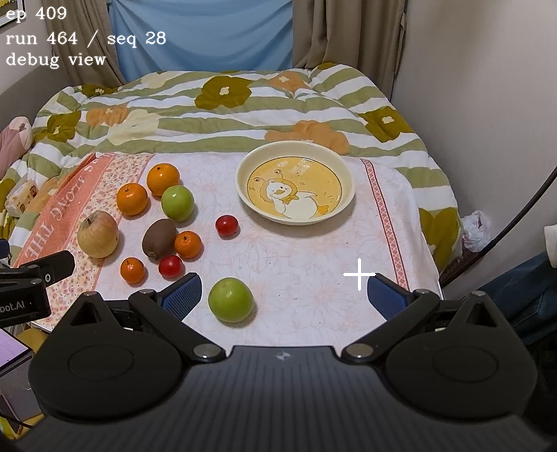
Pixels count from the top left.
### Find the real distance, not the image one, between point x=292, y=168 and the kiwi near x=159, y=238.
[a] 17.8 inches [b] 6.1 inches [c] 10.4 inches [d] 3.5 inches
[c]

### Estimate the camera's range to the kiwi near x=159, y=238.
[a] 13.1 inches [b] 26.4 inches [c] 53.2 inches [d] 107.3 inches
[a]

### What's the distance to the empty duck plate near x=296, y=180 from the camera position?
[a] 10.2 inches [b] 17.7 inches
[b]

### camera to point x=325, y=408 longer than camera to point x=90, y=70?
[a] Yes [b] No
[b]

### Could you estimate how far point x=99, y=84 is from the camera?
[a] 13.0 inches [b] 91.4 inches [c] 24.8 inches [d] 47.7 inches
[d]

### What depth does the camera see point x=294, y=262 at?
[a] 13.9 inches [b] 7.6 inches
[a]

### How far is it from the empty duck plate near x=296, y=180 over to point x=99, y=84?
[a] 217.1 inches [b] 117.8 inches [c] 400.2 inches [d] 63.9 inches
[d]

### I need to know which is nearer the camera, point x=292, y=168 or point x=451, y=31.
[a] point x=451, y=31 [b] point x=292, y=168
[b]

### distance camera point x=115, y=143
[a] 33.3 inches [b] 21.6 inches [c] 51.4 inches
[a]

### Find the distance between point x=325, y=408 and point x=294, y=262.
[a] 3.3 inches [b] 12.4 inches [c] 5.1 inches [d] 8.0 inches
[b]

